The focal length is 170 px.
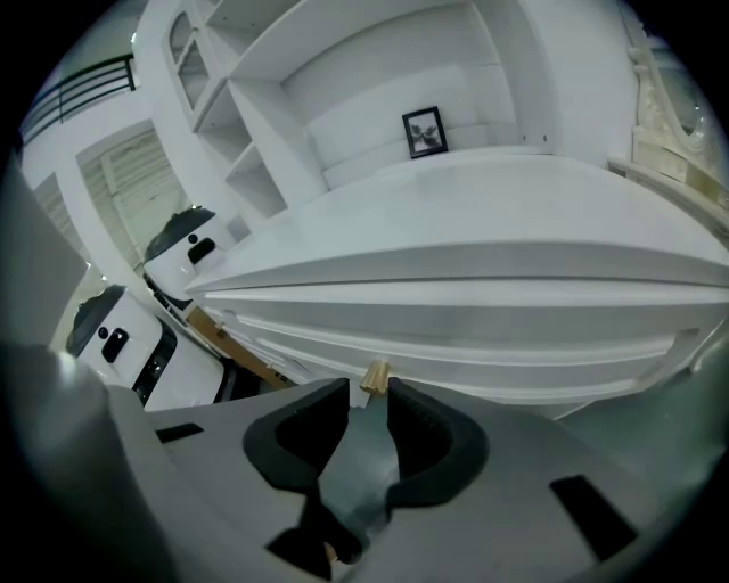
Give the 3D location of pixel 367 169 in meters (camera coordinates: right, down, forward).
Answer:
(-0.001, -0.471, 0.564)

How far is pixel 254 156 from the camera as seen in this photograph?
469mm

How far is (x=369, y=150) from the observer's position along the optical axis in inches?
20.60

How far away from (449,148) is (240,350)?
1.203 metres

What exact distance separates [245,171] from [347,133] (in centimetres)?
47.0

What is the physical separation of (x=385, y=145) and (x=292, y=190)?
0.363 meters

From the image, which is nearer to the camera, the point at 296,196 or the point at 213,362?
the point at 296,196

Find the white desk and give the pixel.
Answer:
(480,216)

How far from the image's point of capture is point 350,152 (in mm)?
548

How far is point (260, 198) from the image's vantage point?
67.0cm

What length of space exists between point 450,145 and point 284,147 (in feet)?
1.808

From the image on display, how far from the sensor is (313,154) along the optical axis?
0.579m

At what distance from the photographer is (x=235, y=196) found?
0.576 metres

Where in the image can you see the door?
[456, 362]

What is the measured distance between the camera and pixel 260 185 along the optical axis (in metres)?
0.657

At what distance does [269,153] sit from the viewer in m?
0.416

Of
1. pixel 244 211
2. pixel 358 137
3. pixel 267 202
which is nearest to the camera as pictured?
pixel 358 137

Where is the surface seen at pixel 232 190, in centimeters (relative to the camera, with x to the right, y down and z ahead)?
(-57.0, -44.2, 55.7)

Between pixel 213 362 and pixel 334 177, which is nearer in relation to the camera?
pixel 334 177
